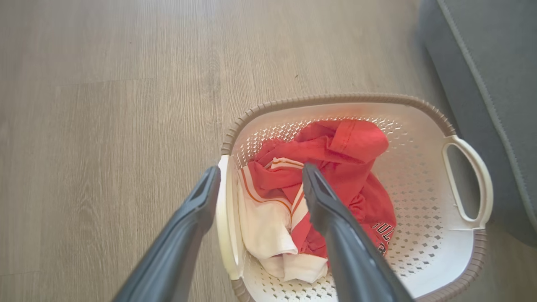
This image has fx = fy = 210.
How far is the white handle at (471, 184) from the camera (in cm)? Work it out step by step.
Actual span: about 11.1 cm
Edge pixels: (457, 136), (484, 228)
Span in the image = sqrt((484 - 457)^2 + (228 - 136)^2) = 96 px
Distance = focal length * actual span / span in the image = 210 * 11.1 / 96 = 24.3 cm
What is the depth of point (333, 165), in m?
0.293
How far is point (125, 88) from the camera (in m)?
0.381
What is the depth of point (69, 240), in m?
0.304
